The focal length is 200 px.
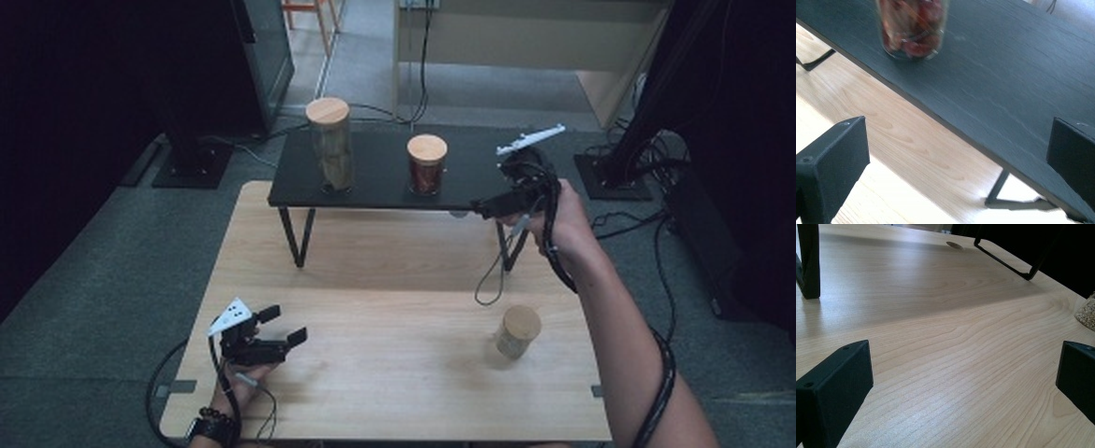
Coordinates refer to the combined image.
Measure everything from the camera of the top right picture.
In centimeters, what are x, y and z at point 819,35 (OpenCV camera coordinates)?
(-13.7, -8.2, 21.5)

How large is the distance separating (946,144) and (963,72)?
219 mm

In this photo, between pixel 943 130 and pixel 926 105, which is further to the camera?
pixel 943 130

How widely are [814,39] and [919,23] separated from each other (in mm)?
420

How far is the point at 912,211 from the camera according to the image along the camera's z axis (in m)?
0.342

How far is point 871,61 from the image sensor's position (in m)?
0.195

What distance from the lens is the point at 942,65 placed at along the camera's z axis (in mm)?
201

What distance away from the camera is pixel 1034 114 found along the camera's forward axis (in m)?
0.188

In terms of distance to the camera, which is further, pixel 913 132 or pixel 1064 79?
pixel 913 132

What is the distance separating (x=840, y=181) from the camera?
0.234 feet

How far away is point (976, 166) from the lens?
0.383 meters

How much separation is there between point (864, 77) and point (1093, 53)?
0.396 m

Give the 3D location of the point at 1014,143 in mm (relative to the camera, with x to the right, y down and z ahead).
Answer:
(58, 27, 174)

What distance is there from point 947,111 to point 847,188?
0.376ft

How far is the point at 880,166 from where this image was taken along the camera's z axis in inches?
14.35

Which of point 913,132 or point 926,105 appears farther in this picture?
point 913,132

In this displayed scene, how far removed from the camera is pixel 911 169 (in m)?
0.369

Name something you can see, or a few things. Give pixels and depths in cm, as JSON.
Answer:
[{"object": "red jar", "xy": [913, 28], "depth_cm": 16.4}]
